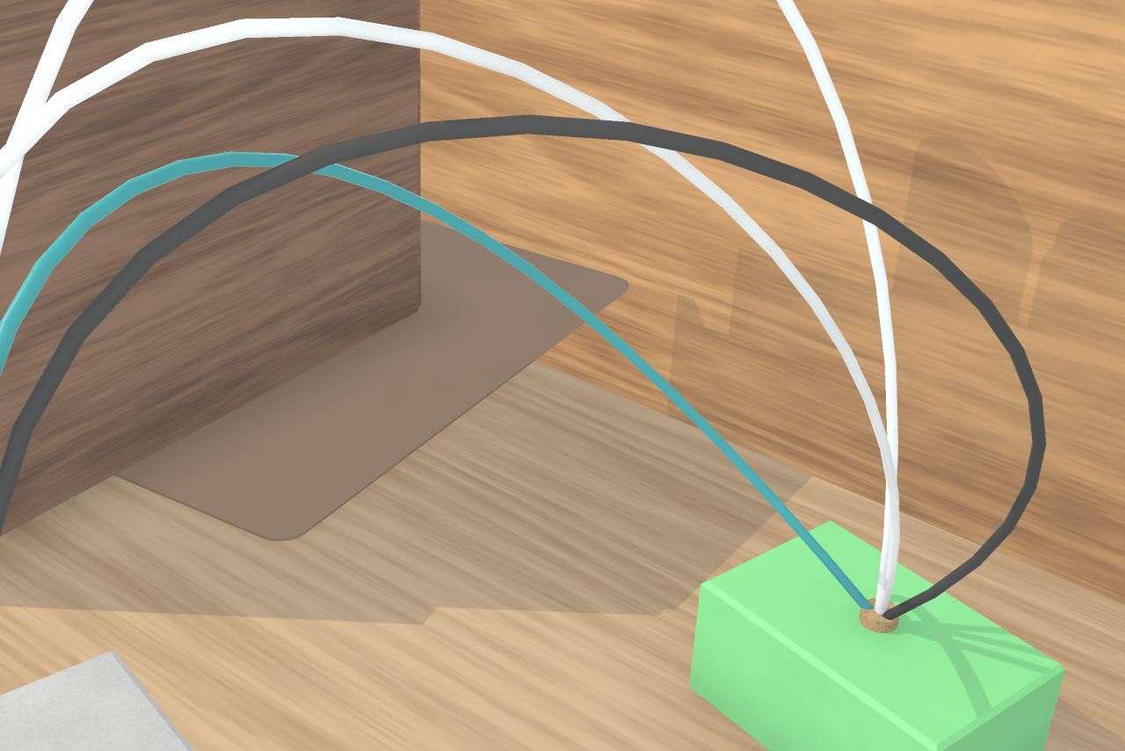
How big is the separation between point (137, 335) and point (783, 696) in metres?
0.351

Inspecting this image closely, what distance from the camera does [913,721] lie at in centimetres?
50.4

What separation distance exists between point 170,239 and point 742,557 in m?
0.440

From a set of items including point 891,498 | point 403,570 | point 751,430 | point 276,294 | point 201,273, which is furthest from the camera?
point 751,430

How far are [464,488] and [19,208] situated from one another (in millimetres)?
243

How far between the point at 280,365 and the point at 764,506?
10.71 inches

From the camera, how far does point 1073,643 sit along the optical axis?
0.634 meters

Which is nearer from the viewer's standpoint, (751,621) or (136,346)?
(751,621)

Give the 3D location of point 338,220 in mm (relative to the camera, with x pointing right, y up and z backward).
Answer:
(-122, 84, -793)

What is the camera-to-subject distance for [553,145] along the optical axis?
122.9 cm

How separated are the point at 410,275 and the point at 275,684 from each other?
0.332m

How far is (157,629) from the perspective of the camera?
61.5 cm

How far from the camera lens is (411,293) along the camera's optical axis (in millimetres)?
870

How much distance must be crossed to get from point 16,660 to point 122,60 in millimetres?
404

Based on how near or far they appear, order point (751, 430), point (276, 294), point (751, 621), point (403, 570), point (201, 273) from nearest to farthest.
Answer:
point (751, 621) < point (403, 570) < point (201, 273) < point (276, 294) < point (751, 430)

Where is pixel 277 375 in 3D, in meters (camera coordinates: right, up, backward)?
(-0.155, 0.000, -0.791)

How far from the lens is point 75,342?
0.287 m

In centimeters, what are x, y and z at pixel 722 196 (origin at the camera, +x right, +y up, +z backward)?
(4.1, 4.5, -36.8)

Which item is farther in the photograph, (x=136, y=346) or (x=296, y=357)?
(x=296, y=357)

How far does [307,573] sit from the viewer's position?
0.653m

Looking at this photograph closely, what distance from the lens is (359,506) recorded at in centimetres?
70.1

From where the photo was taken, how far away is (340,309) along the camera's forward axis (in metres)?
0.819
